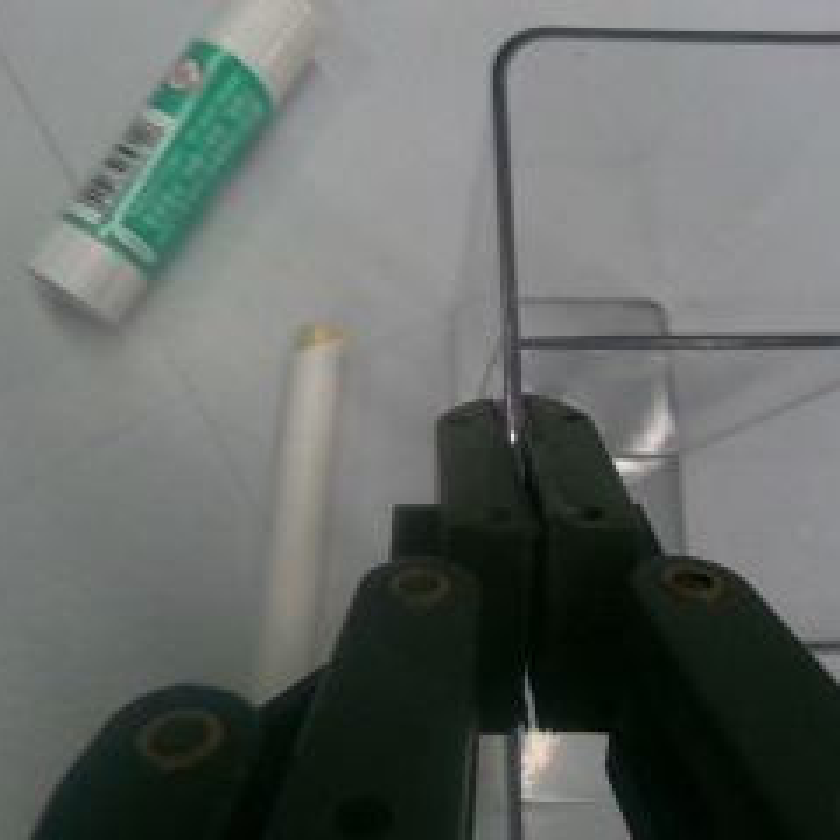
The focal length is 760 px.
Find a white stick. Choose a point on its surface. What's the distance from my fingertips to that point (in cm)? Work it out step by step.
Where the fingertips would meet: pixel (499, 463), depth ≈ 11.2 cm
White stick: pixel (313, 376), depth ≈ 18.5 cm
Forward = object depth - fingertip depth = 18.5 - 11.2 = 7.3 cm
Right of the fingertips ≈ -3.9 cm
Down from the fingertips ≈ -1.7 cm
Total distance = √(forward² + right² + down²) = √(7.3² + (-3.9)² + (-1.7)²) = 8.4 cm
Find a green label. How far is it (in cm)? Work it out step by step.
Location: (145, 197)
Edge pixels: (110, 242), (244, 63)
Size in the image = √((244 - 110)² + (242 - 63)²) = 224 px
Physical size ≈ 5.6 cm
Distance from the camera = focal length × physical size / size in the image = 760 × 5.6 / 224 = 19.0 cm
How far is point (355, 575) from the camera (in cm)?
18.8
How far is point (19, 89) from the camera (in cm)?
20.9
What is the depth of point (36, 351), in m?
0.20
